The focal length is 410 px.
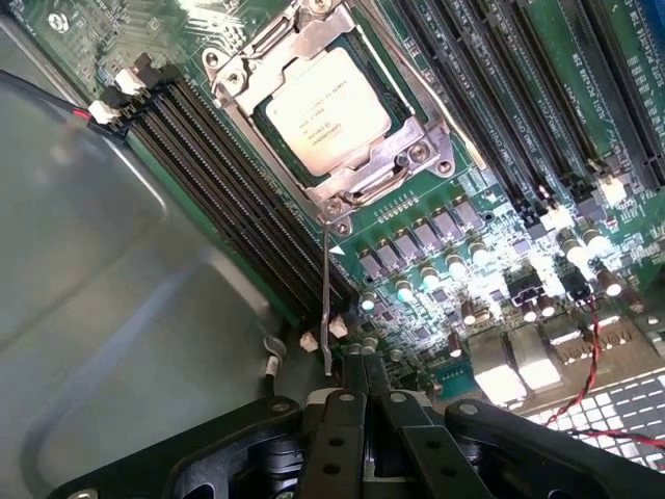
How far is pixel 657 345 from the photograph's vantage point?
0.177 meters

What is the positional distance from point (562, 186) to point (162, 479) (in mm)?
174

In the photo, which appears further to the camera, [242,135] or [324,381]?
[324,381]

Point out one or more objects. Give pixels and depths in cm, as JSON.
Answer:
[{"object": "green motherboard", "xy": [488, 225], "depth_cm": 19.1}, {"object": "black metal-framed socket", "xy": [410, 154], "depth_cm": 17.5}, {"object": "cpu", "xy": [326, 109], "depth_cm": 17.0}, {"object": "grey case wall", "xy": [113, 271], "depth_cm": 16.5}]

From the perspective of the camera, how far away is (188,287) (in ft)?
0.644

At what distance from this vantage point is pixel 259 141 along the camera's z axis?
18.7 centimetres

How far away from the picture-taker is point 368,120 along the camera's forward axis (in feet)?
0.555

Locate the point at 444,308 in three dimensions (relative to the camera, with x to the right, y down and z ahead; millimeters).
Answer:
(60, 29, 219)

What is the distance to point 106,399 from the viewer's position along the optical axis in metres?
0.139

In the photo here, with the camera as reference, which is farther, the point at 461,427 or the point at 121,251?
the point at 121,251

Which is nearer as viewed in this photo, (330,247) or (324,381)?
(330,247)

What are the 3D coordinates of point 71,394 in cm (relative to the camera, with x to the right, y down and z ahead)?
(-8.4, 4.5, 13.0)

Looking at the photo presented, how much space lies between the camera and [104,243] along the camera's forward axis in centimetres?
16.7

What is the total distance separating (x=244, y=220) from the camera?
0.207m

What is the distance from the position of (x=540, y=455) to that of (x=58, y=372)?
14.0 centimetres

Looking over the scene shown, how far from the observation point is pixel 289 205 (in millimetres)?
204

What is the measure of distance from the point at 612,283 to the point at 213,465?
18.6 cm

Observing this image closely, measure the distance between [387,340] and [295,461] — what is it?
0.465ft
